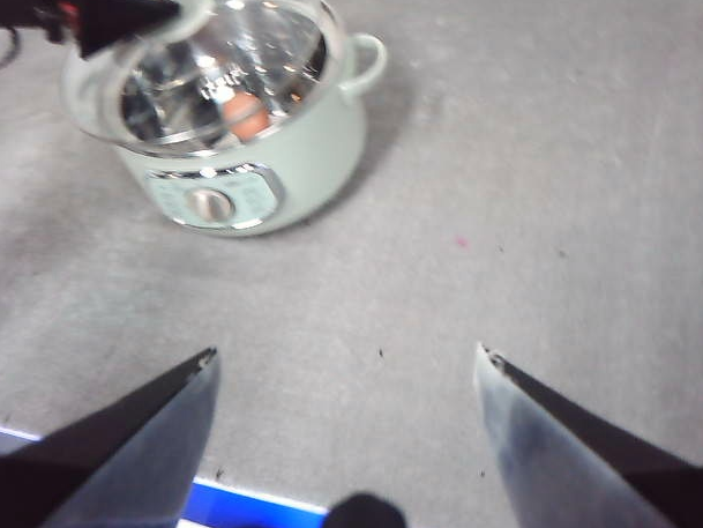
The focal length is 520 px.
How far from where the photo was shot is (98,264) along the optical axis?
0.555m

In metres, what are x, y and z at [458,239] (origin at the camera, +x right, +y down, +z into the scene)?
(0.102, -0.023, 0.492)

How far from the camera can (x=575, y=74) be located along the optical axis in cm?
57.2

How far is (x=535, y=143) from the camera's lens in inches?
21.01

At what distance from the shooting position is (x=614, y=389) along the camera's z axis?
0.398 meters

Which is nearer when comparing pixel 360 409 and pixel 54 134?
pixel 360 409

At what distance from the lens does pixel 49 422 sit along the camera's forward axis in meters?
0.470

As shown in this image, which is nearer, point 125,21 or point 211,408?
point 211,408

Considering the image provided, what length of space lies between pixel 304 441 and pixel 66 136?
514 mm

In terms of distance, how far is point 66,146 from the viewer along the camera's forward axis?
66.3 centimetres

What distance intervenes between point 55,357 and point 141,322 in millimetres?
86

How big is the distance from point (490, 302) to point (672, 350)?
14.2 centimetres

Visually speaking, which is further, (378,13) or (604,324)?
(378,13)

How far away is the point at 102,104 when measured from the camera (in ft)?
1.510

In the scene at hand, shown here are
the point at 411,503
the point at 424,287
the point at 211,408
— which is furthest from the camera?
the point at 424,287

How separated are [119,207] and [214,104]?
163 mm

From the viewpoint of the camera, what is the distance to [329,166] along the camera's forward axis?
1.584 feet

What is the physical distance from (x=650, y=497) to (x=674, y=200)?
1.578 feet

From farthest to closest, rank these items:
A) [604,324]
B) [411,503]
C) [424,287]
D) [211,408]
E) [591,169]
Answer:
[591,169] > [424,287] > [604,324] > [411,503] > [211,408]

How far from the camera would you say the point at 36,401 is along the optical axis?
0.483 metres

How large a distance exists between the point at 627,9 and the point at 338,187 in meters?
0.416

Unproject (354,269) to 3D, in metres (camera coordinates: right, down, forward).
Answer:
(0.003, 0.006, 0.497)

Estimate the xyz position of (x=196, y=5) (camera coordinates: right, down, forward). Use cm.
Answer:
(-13.2, -22.0, 44.5)
